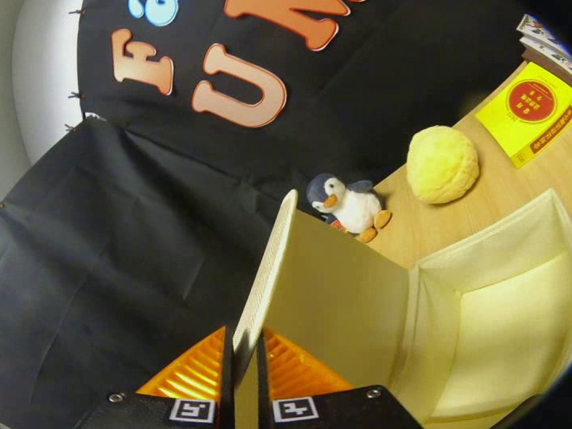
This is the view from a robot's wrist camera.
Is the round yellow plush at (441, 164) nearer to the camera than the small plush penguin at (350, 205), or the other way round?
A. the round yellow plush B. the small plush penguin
A.

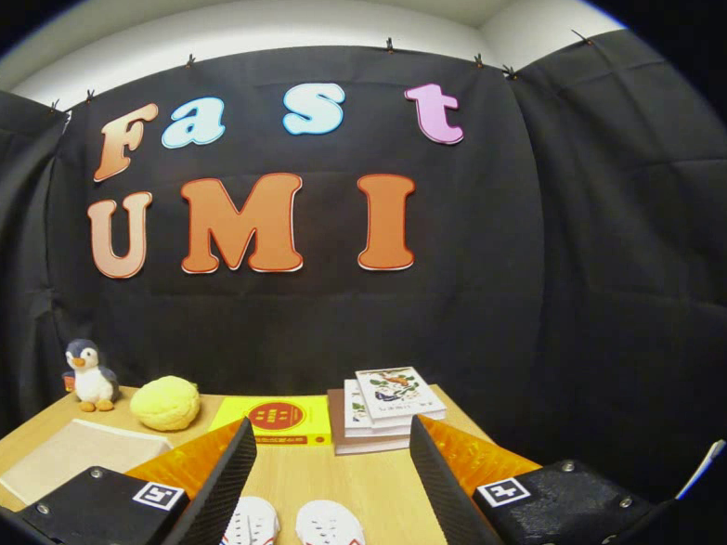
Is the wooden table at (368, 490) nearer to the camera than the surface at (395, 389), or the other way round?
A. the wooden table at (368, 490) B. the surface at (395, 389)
A.

